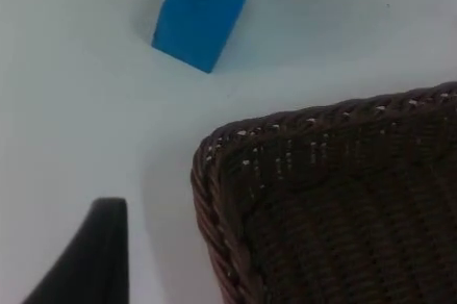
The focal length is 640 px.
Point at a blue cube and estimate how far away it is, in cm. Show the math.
Position in the image: (200, 16)
Edge pixels: (164, 0), (231, 31)
Span in pixels = sqrt((231 - 164)^2 + (31 - 0)^2) = 74 px
Actual span ≈ 4.9 cm
Distance = focal length * actual span / span in pixels = 640 * 4.9 / 74 = 42.4 cm
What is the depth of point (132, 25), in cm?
47.3
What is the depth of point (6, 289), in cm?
37.0
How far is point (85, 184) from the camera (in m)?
0.407
